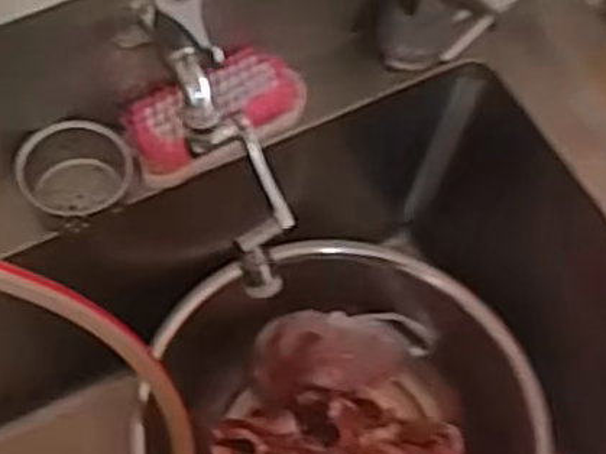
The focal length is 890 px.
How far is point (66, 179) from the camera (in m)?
0.603
